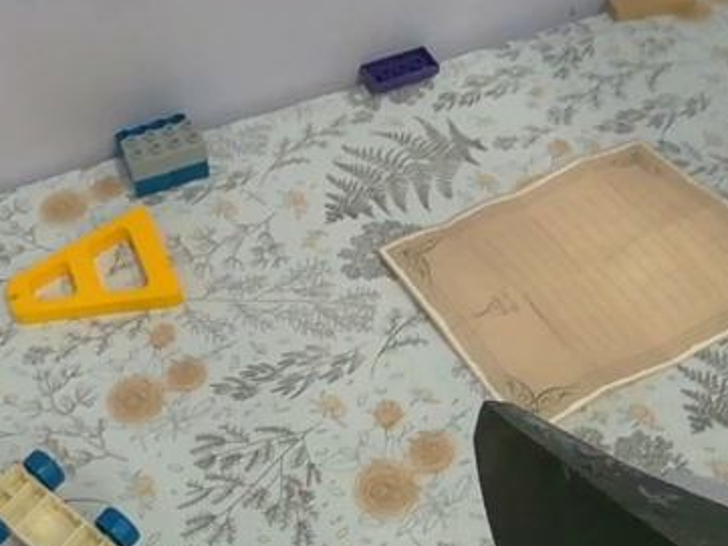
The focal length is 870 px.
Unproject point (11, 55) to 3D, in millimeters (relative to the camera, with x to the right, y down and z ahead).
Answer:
(-266, -165, 627)

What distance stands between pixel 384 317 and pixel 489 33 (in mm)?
336

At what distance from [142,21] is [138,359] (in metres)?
0.262

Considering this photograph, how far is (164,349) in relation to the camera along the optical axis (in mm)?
616

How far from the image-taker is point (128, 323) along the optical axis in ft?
2.064

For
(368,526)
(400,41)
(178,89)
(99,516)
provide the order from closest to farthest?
(99,516), (368,526), (178,89), (400,41)

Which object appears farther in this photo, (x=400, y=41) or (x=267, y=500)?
(x=400, y=41)

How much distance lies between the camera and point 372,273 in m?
0.667

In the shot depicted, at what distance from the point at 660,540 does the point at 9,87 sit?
2.150 ft

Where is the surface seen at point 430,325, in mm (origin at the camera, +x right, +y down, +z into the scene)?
(45, 38, 639)

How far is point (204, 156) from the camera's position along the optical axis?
71.1 cm

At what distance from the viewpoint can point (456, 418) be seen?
1.945 ft

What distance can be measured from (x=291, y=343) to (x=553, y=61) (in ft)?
1.268

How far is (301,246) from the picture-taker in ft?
2.232

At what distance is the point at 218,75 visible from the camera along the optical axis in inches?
28.79

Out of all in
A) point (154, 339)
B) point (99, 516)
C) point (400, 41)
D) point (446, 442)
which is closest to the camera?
point (99, 516)

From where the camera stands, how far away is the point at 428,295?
0.655 m

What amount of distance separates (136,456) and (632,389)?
0.337 metres

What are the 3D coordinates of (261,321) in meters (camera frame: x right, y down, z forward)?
(-0.077, 0.036, 0.634)

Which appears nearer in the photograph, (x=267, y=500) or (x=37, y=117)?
(x=267, y=500)

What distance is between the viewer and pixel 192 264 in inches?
26.25

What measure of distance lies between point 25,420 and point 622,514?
1.801 ft

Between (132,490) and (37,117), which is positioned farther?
(37,117)
